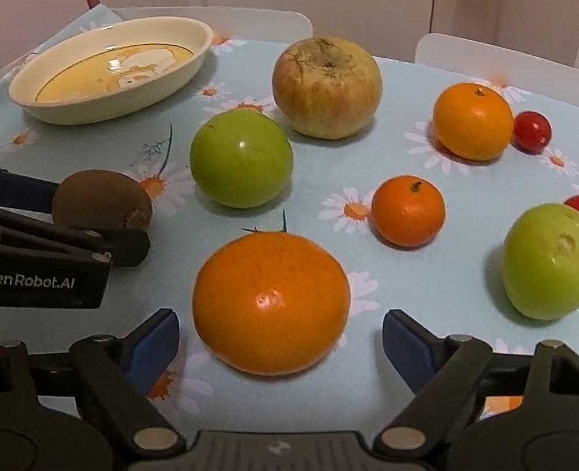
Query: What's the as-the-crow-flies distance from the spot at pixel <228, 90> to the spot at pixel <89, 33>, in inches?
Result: 8.1 inches
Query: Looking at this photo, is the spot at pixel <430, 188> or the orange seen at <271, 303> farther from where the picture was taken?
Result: the spot at pixel <430, 188>
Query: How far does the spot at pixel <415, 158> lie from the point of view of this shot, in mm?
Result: 271 millimeters
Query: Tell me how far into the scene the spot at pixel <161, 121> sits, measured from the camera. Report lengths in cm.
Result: 31.2 centimeters
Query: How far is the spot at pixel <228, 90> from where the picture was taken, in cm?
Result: 34.2 centimeters
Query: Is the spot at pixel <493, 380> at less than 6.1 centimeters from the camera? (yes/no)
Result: no
